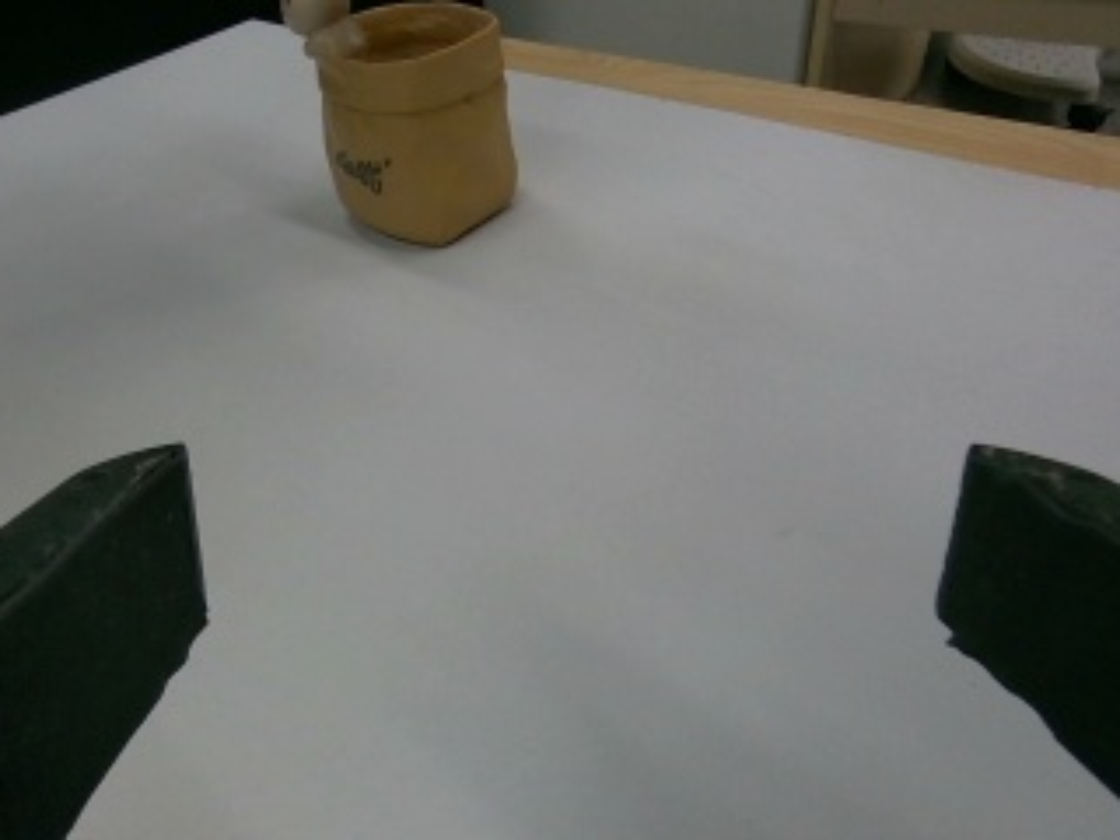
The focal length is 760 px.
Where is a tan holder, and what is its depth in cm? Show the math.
Position in the image: (425, 120)
Opposite edges: (325, 134), (506, 116)
Size in the image = √((506 − 325)² + (134 − 116)²) = 182 px
True size ≈ 7.4 cm
Depth = focal length × true size / size in the image = 760 × 7.4 / 182 = 30.9 cm
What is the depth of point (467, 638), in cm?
18.5
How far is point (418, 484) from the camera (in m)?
0.225
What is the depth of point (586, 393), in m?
0.244
